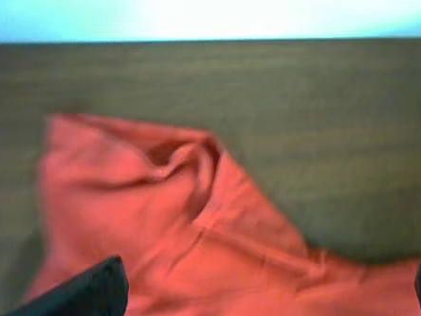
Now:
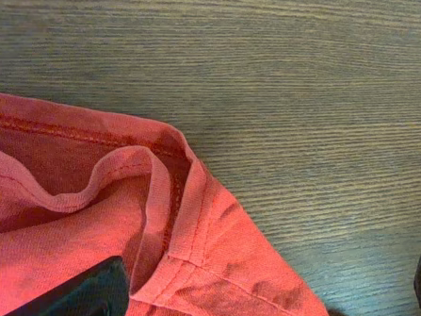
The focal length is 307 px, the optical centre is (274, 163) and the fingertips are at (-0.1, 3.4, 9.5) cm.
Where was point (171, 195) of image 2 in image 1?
[211, 171]
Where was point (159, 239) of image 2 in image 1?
[205, 194]
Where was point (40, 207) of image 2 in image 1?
[146, 175]
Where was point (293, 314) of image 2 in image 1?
[281, 238]
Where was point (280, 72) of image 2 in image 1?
[271, 98]
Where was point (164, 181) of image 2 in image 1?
[207, 164]
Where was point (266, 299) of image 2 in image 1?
[265, 230]
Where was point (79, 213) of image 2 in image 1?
[165, 179]
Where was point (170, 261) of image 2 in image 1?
[211, 205]
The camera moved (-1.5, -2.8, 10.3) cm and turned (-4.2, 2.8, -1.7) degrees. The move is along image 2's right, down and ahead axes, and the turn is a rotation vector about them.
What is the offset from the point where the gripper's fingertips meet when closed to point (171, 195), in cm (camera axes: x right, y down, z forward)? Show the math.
Same point in image 1: (211, 171)
Lens distortion: small
Corrected for the turn = (211, 171) rotated by (4.2, -2.8, 1.7) degrees = (195, 146)
Shift in y = 146 - 195 = -49 px
Pixels from centre = 146 - 163 = -17 px
Depth = (focal length * move down - pixels from centre * move ahead) / shift = (307 * (-2.8) - (-17) * 10.3) / (-49) = (-859.6 - (-175.1)) / (-49) = -684.5 / (-49) = 14.0 cm
Right of the camera = (x - centre x) * depth / focal length = (171 - 274) * 14.0 / 307 = -4.7 cm
Down from the camera = (y - centre y) * depth / focal length = (195 - 163) * 14.0 / 307 = 1.5 cm
Offset = (right, down, depth) - fingertips = (-4.7, 1.5, 14.0) - (-0.1, 3.4, 9.5) = (-4.6, -1.9, 4.5) cm
Is that point where the fingertips would close? no
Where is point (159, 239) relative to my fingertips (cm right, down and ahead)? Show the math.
Same point in image 1: (205, 194)
Lens distortion: small
Corrected for the turn = (205, 194) rotated by (4.2, -2.8, 1.7) degrees = (189, 169)
Shift in y = 169 - 239 = -70 px
Pixels from centre = 169 - 163 = 6 px
Depth = (focal length * move down - pixels from centre * move ahead) / shift = (307 * (-2.8) - 6 * 10.3) / (-70) = (-859.6 - 61.8) / (-70) = -921.4 / (-70) = 13.2 cm
Right of the camera = (x - centre x) * depth / focal length = (159 - 274) * 13.2 / 307 = -4.9 cm
Down from the camera = (y - centre y) * depth / focal length = (239 - 163) * 13.2 / 307 = 3.3 cm
Offset = (right, down, depth) - fingertips = (-4.9, 3.3, 13.2) - (-0.1, 3.4, 9.5) = (-4.8, -0.1, 3.7) cm
Is that point where the fingertips would close? no
